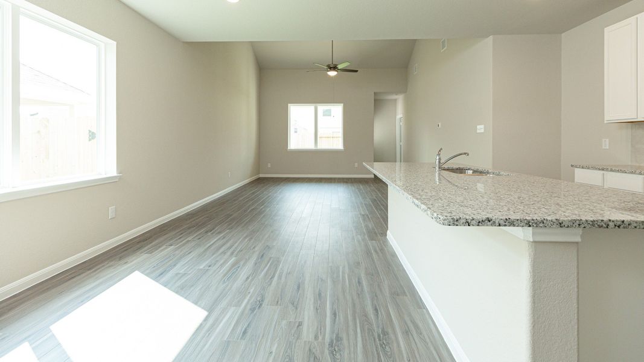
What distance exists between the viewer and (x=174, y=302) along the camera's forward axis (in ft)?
7.66

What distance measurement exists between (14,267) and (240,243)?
5.91ft

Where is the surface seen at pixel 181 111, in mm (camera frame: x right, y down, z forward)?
(-2035, -1009, 5258)

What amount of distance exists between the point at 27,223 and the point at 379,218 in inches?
151

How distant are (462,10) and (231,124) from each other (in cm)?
515

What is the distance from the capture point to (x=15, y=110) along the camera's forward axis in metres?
2.60

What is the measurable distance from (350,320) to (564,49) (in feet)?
17.3

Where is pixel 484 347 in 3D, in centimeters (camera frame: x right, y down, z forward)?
(64, 65, 142)

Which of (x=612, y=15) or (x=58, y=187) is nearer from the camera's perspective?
(x=58, y=187)

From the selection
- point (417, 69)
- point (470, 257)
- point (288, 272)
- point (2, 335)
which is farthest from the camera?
point (417, 69)

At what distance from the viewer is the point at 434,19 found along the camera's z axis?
176 inches

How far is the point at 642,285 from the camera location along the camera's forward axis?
3.73 feet

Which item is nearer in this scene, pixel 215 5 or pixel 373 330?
pixel 373 330

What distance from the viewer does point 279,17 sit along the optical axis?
4410 mm

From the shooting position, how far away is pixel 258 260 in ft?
10.6

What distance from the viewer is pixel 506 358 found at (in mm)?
1223

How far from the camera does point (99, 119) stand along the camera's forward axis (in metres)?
3.62

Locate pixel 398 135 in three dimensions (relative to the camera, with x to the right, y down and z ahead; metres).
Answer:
(2.73, -1.62, 12.95)

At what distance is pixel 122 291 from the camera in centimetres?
251

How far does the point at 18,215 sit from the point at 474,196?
9.72ft

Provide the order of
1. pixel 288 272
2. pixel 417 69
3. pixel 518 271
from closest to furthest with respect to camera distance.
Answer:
pixel 518 271 < pixel 288 272 < pixel 417 69

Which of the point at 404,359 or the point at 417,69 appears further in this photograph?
the point at 417,69

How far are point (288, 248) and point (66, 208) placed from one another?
1937 mm
